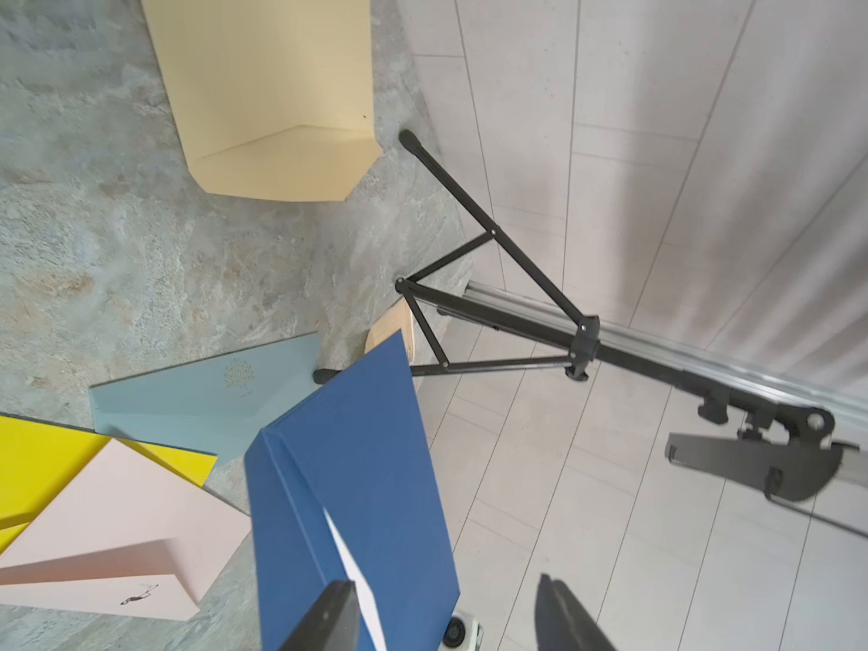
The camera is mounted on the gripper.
Wrist-cam up/down from the gripper's centerline toward the yellow envelope seen at <263, 64> - Up
the cream envelope seen at <127, 547> left/right of gripper - Left
the yellow envelope seen at <263, 64> lateral displacement from the gripper axis - Left 142 mm
gripper approach offset of the navy envelope seen at <342, 459> - 88 mm
the cream envelope seen at <127, 547> depth from viewpoint - 321 mm
the yellow envelope seen at <263, 64> along-axis distance ahead of gripper - 305 mm
